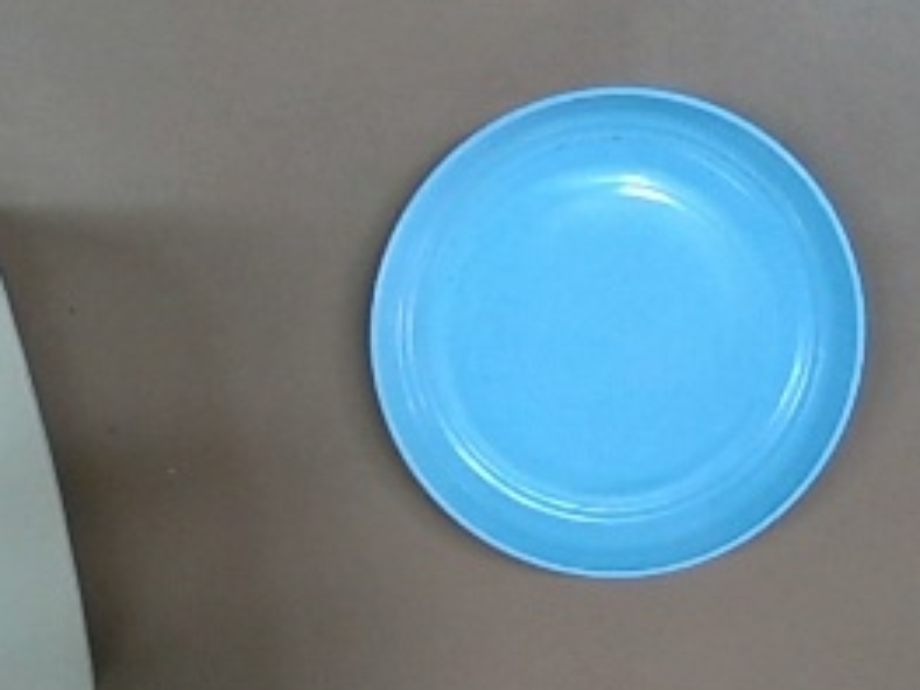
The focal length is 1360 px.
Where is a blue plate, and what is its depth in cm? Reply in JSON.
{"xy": [617, 309], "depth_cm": 55.8}
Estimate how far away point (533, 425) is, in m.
0.565
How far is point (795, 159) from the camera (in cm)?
53.5
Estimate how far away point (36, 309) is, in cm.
56.4
